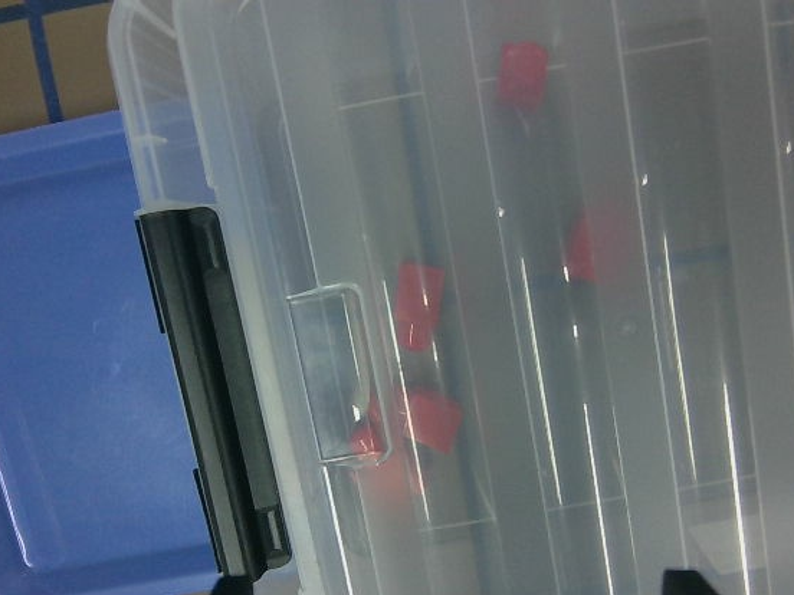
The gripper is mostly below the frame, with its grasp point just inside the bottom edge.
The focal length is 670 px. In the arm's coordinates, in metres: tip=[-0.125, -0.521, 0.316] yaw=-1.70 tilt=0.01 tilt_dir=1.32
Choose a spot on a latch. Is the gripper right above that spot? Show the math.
Latch: pixel (213, 403)
Going straight down, the gripper lands at: (428, 379)
Offset right in the picture ≈ -0.100 m
Offset up in the picture ≈ 0.017 m, after correcting for the viewing angle (in raw pixels, the point is below the landing spot)
Picture right, in the arm's axes = (cos(yaw), sin(yaw)) = (cos(-1.70), sin(-1.70)) = (-0.129, -0.992)
Picture up, in the arm's axes = (-sin(yaw), cos(yaw)) = (0.992, -0.129)
Move = offset right * picture right + offset up * picture up = -0.100 * (-0.129, -0.992) + 0.017 * (0.992, -0.129) = (0.030, 0.097) m
Target = tip + move = (-0.125, -0.521) + (0.030, 0.097) = (-0.095, -0.424) m
Length of the move = sqrt(0.030^2 + 0.097^2) = 0.102 m
Lined up (within 0.02 m)? 0.102 >= 0.02, so no
